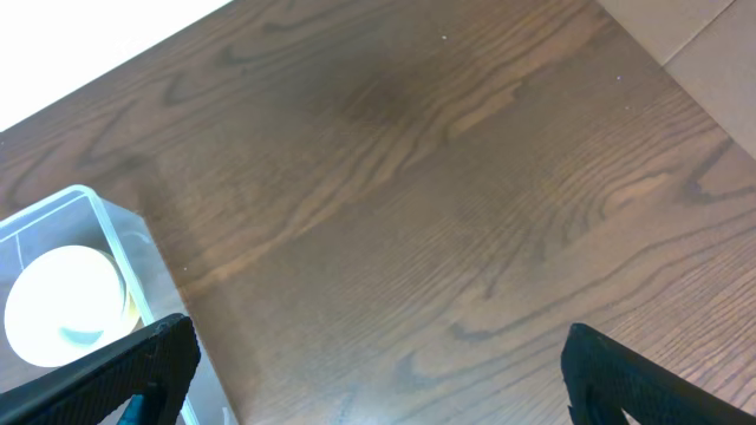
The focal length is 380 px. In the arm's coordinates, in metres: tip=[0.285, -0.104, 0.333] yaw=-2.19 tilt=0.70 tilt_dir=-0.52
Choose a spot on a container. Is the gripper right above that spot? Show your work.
Container: at (112, 236)
Spot straight below the gripper: (400, 324)
Offset right in the image: about -0.278 m
Offset up in the image: about 0.080 m
Image right, in the arm's axes = (cos(yaw), sin(yaw)) = (cos(-2.19), sin(-2.19)) = (-0.580, -0.814)
Image up, in the arm's axes = (-sin(yaw), cos(yaw)) = (0.814, -0.580)
Move = offset right * image right + offset up * image up = -0.278 * (-0.580, -0.814) + 0.080 * (0.814, -0.580) = (0.226, 0.180) m
Goal = tip + move = (0.285, -0.104) + (0.226, 0.180) = (0.511, 0.076) m
Distance to move = sqrt(0.226^2 + 0.180^2) = 0.289 m
Lined up (within 0.02 m)? 0.289 >= 0.02, so no
